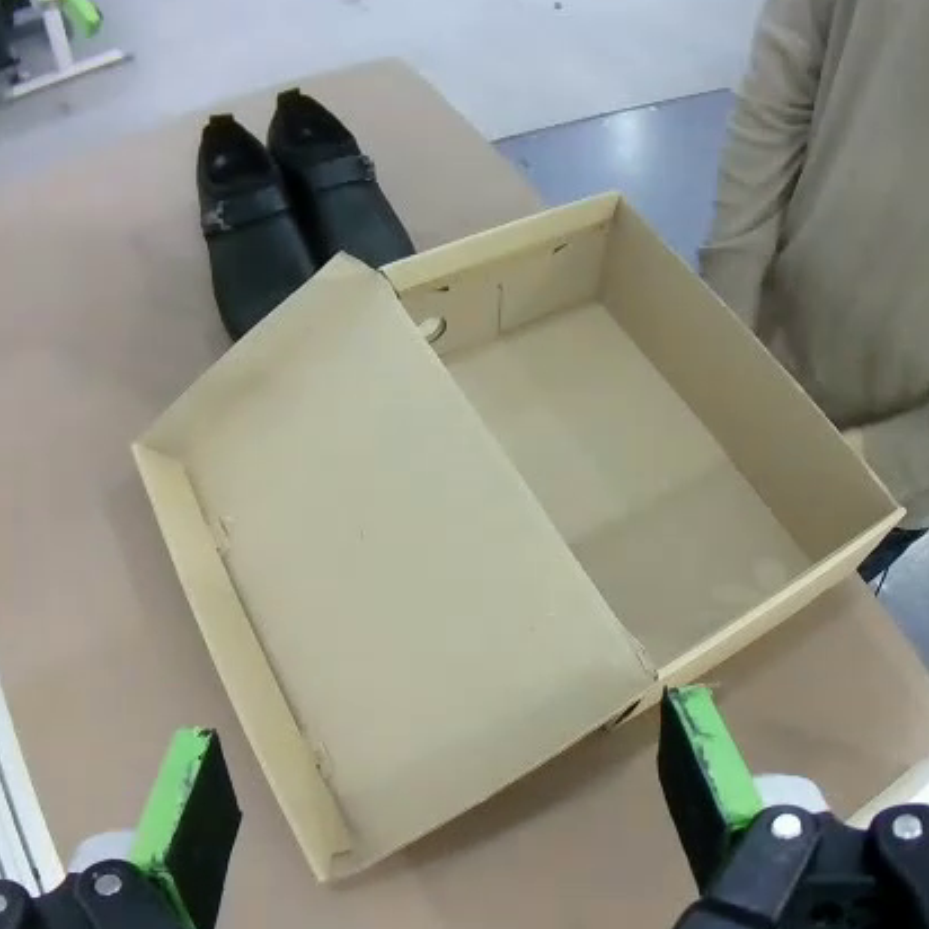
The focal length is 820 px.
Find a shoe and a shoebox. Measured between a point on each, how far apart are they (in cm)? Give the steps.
Shoe: at (343, 210), depth: about 66.5 cm
Shoebox: at (499, 485), depth: about 47.2 cm
Difference in the image plane: about 25.3 cm
Depth difference = 66.5 - 47.2 = 19.3 cm
Distance = sqrt(difference in the image plane^2 + depth difference^2) = sqrt(25.3^2 + 19.3^2) = 31.8 cm
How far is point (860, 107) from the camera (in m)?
0.539
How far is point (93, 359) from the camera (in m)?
0.663
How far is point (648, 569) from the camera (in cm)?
57.4
